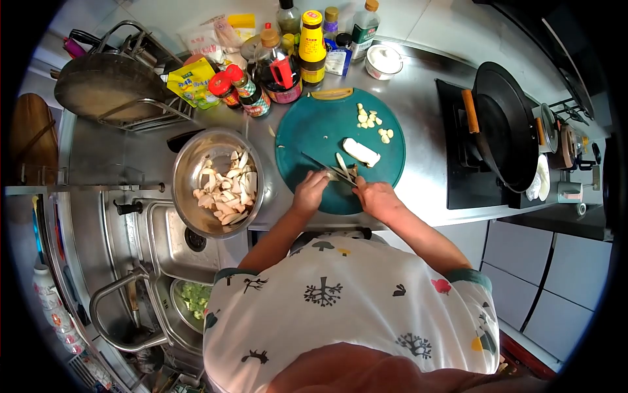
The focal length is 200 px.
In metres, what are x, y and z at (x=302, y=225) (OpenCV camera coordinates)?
(-0.024, 0.097, 0.465)

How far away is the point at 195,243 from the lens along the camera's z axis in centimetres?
67.4

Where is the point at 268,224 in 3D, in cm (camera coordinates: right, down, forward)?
(-13.5, 12.4, 60.1)

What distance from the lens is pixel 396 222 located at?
37.6 centimetres

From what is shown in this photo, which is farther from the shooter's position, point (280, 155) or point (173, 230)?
point (173, 230)

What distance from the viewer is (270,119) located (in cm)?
55.1

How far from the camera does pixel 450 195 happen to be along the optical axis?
0.527m

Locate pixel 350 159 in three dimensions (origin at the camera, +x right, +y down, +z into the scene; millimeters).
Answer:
(100, -67, 527)

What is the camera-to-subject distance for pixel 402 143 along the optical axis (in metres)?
0.530

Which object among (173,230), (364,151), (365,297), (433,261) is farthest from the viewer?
(173,230)

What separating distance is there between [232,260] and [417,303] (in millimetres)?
514

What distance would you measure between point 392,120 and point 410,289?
456 mm

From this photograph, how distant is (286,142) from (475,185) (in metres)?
0.636

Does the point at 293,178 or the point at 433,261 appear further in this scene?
the point at 293,178

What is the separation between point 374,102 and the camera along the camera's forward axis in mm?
524

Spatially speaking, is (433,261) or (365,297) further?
(433,261)

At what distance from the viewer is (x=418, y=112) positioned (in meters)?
0.534

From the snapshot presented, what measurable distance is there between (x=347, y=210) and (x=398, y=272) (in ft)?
0.957

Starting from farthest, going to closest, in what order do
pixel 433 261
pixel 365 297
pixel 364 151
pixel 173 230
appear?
pixel 173 230
pixel 364 151
pixel 433 261
pixel 365 297

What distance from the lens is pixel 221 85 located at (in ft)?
1.335

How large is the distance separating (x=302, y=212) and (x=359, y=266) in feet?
0.712

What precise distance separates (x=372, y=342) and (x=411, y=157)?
1.663 feet

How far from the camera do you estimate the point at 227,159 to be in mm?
541
